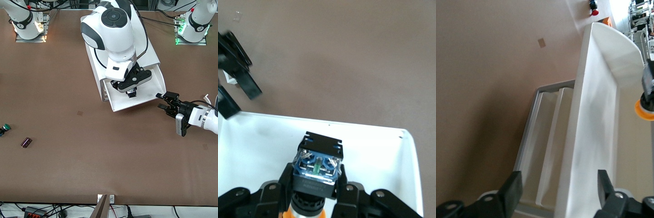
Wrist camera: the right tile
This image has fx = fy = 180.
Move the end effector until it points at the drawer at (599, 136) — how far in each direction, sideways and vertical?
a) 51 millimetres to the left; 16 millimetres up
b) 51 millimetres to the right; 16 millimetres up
b
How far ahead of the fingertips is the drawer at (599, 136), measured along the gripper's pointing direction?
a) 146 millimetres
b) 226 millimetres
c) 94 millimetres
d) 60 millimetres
c
